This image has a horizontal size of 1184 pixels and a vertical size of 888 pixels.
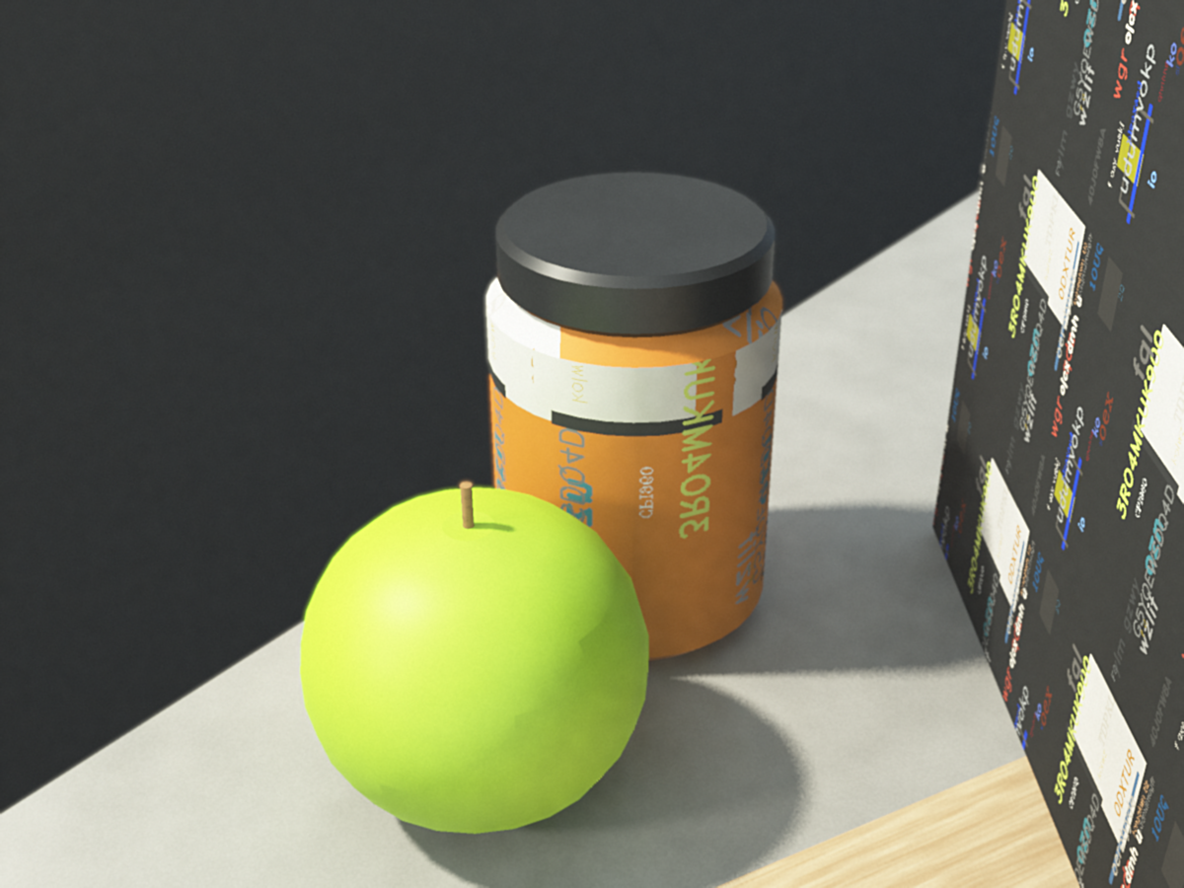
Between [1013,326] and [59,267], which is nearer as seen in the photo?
[1013,326]

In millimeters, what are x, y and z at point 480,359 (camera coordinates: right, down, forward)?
(-61, -46, 798)

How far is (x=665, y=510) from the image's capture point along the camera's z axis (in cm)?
34.9

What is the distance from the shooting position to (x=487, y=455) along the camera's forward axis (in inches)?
32.77

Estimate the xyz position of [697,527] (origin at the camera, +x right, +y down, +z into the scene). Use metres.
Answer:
(0.025, 0.020, 0.354)

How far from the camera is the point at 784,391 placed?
499mm

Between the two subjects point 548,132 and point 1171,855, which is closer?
point 1171,855

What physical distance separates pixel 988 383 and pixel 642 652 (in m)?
0.121

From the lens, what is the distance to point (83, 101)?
559mm

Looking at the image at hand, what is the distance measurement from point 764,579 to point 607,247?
120mm

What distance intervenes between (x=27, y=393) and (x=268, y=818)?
309mm

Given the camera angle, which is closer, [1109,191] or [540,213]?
[1109,191]

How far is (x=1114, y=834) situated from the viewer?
29.4cm

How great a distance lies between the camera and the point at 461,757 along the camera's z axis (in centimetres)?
29.2

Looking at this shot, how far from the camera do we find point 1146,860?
0.913 ft

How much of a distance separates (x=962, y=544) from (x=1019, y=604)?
0.160ft

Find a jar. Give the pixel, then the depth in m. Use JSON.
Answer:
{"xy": [643, 384], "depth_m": 0.330}

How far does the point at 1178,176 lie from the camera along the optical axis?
0.257 m
